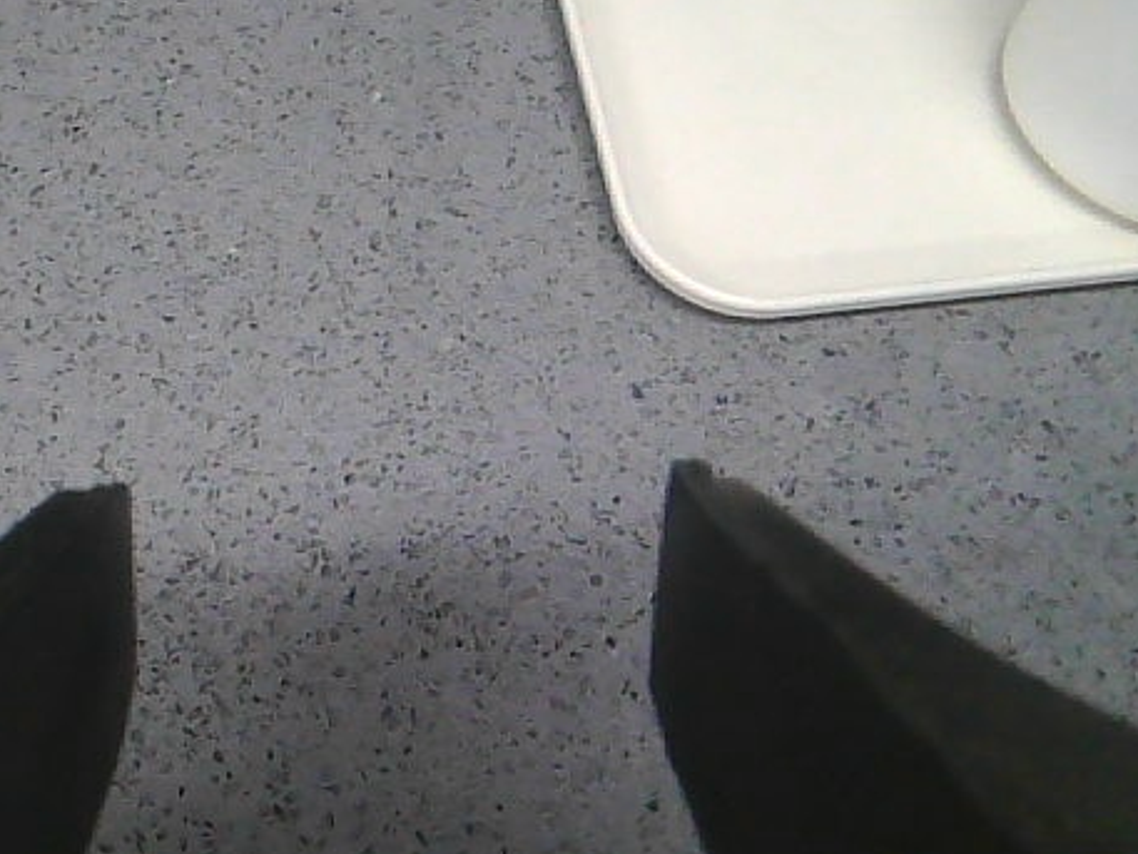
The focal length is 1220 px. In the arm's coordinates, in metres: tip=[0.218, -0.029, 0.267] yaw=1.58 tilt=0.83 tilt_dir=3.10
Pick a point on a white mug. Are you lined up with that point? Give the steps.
White mug: pixel (1101, 41)
Spot straight below the gripper: (318, 784)
Error right in the image ≈ 0.175 m
Error up in the image ≈ 0.164 m
Image right, in the arm's axes = (cos(yaw), sin(yaw)) = (cos(1.58), sin(1.58)) = (-0.009, 1.000)
Image up, in the arm's axes = (-sin(yaw), cos(yaw)) = (-1.000, -0.009)
Move = error right × image right + error up × image up = 0.175 × (-0.009, 1.000) + 0.164 × (-1.000, -0.009) = (-0.166, 0.174) m
New position = tip + move = (0.218, -0.029) + (-0.166, 0.174) = (0.052, 0.145) m
Length of the move = √((-0.166)² + 0.174²) = 0.240 m
Lined up (within 0.02 m)? 0.240 ≥ 0.02, so no
